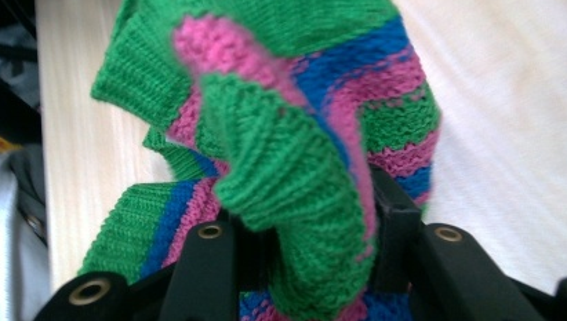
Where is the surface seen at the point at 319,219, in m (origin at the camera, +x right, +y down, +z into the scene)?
(0.008, 0.013, 0.066)

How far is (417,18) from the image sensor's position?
0.518 ft

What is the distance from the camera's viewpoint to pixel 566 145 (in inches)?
4.84

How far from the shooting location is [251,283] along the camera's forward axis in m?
0.078

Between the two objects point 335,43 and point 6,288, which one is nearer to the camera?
point 335,43

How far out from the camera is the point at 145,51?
0.077 m

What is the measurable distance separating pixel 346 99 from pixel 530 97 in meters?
0.105

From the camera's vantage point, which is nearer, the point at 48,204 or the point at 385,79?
the point at 385,79

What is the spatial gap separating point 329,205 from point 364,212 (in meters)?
0.012

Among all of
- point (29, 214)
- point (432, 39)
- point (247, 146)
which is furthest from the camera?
point (29, 214)

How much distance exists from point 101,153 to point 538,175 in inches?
8.50

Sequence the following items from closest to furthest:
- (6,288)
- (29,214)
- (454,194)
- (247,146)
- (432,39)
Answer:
(247,146) < (454,194) < (432,39) < (6,288) < (29,214)

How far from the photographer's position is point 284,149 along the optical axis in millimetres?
60

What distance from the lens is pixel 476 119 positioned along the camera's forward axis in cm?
13.4

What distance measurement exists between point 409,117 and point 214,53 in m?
0.058

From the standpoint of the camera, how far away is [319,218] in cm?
6.6

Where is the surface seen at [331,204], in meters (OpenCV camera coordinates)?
(0.010, 0.009, 0.064)

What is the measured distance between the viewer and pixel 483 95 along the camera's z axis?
0.137 meters

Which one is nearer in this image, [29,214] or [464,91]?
[464,91]

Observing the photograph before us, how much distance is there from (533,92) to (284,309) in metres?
0.140

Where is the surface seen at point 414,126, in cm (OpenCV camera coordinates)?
(3.9, -1.0, 9.0)

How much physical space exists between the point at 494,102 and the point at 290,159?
0.122 meters

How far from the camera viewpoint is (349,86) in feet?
0.269
